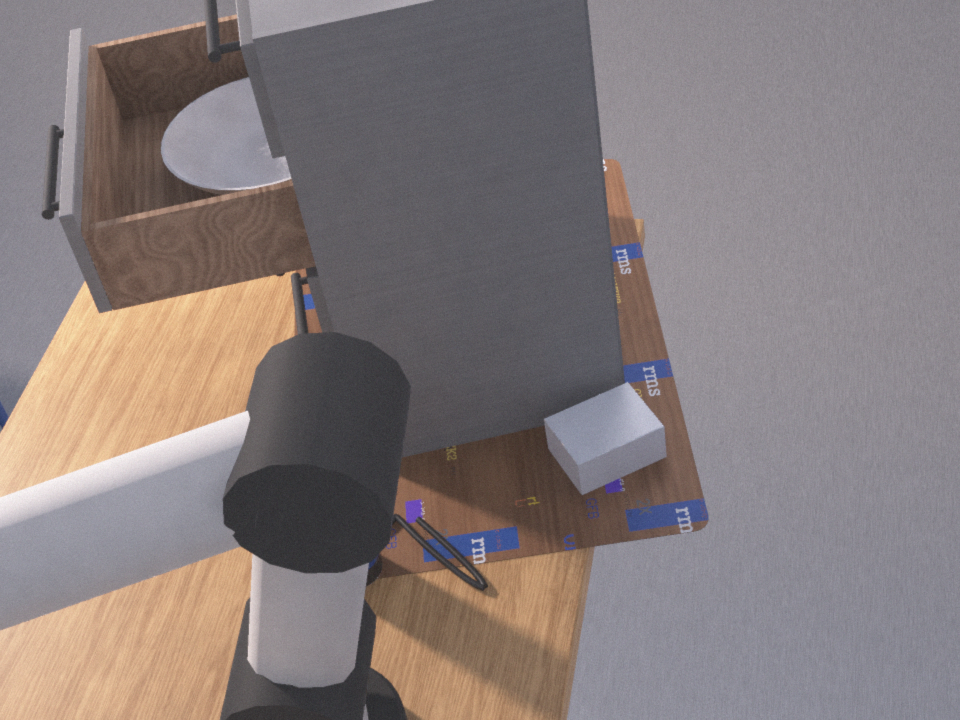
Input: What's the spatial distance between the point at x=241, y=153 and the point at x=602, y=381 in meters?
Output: 0.41m.
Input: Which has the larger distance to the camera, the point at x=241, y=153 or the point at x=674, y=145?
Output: The point at x=674, y=145.
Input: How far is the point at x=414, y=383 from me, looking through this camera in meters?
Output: 1.38m.
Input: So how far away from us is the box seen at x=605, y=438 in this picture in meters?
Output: 1.36m.
